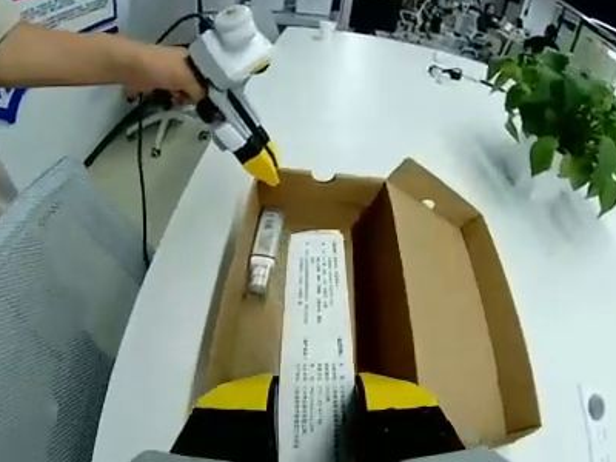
Quick one: depth of pixel x=356, y=133? Reply in plain English.
Answer: I'd say 63.2cm.
Pixel x=430, y=33 is how far from the camera? Reply in plain English.
Answer: Looks like 426.8cm.
I want the one farther from the camera, pixel x=404, y=110 or pixel x=193, y=336. Reply in plain English.
Answer: My answer is pixel x=404, y=110.
Distance from camera to pixel x=120, y=199: does it exceed 300cm? True or false?
Answer: False.
If you stretched a string from pixel x=430, y=33 straight to pixel x=559, y=351, how long would it be? Reply in plain English.
Answer: roughly 543.6cm
Tell me the distance from the viewpoint to pixel x=572, y=63. Reply in plain English.
Answer: Its depth is about 37.1cm.
Please report the distance between the lens and pixel x=559, y=351. Reply in plain English.
Answer: That's 31.8cm.
